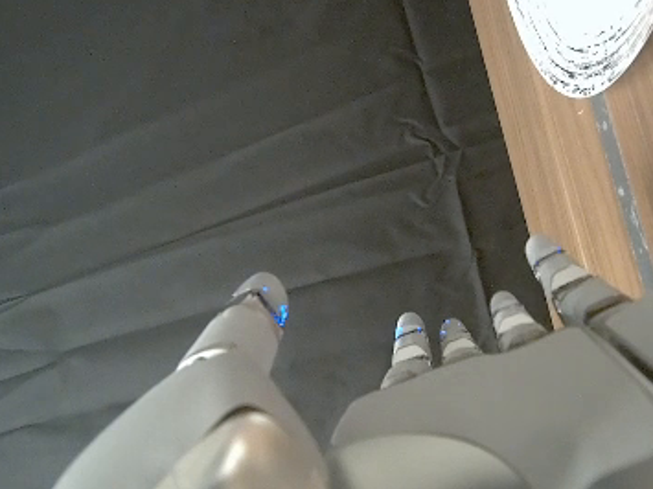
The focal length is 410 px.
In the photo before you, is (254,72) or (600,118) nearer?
(600,118)

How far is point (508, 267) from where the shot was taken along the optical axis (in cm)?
45.7

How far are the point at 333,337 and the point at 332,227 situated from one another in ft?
0.426

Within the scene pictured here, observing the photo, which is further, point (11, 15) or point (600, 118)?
point (11, 15)

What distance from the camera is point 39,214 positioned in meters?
0.699

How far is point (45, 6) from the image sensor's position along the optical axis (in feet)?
2.441

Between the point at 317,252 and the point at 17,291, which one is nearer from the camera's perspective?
the point at 317,252

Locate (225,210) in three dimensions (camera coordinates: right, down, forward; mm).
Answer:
(-131, -42, 591)

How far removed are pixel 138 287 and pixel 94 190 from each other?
154 mm

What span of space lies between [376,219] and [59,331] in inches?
19.09

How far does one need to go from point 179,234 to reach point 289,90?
0.777 feet

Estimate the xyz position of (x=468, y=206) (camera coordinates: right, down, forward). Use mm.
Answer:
(176, -43, 484)

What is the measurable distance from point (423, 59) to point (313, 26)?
16.1cm

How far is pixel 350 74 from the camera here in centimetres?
55.3

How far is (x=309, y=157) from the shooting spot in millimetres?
559

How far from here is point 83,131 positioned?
0.688m

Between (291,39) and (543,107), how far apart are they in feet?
1.236

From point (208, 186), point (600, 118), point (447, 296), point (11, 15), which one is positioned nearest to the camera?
point (600, 118)

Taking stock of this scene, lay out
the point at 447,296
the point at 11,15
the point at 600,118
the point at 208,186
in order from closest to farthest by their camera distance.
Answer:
the point at 600,118 < the point at 447,296 < the point at 208,186 < the point at 11,15

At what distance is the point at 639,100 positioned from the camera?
18.6 centimetres

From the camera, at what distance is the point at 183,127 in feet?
2.063

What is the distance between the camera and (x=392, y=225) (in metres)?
0.511

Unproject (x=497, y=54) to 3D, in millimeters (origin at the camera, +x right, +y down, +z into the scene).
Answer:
(189, -193, 429)
